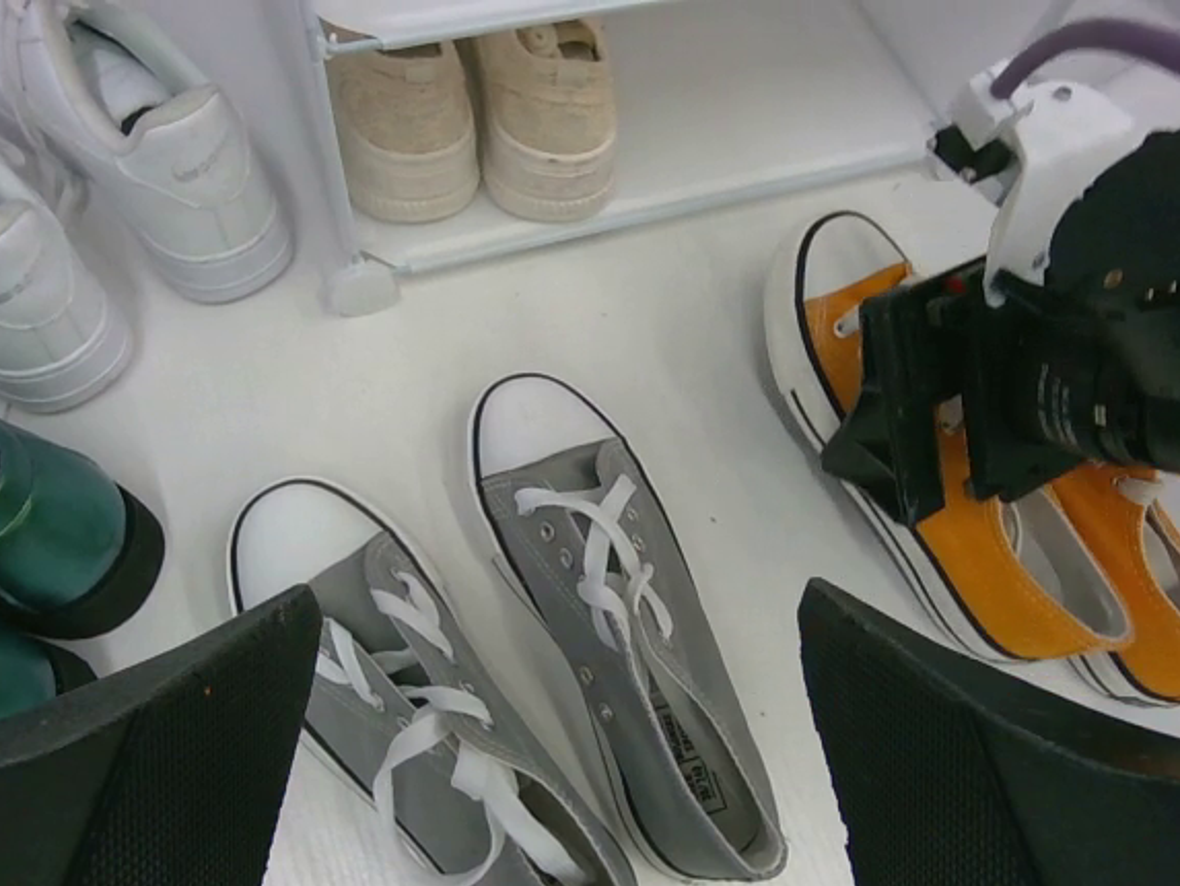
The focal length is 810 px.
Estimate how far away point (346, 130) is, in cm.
42.7
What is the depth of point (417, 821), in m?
0.310
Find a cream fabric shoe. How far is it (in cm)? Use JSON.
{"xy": [400, 101], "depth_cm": 40.8}
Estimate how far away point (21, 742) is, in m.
0.078
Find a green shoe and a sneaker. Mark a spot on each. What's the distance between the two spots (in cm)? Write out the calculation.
Green shoe: at (11, 526), depth ≈ 29.5 cm
Sneaker: at (89, 81), depth ≈ 39.7 cm
Gap in the image plane ≈ 22.1 cm
Depth gap = 39.7 - 29.5 = 10.2 cm
Total distance = sqrt(gap in the image plane^2 + depth gap^2) = sqrt(22.1^2 + 10.2^2) = 24.3 cm
